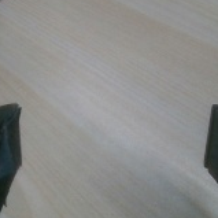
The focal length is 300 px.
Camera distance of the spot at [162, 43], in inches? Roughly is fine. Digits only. 7
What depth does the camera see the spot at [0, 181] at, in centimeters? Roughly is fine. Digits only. 8
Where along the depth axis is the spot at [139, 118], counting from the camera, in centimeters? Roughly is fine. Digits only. 15
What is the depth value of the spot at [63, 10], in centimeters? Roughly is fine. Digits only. 20
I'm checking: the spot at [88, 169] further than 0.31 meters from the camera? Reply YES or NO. NO
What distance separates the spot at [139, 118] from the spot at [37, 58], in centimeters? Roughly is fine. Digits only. 8
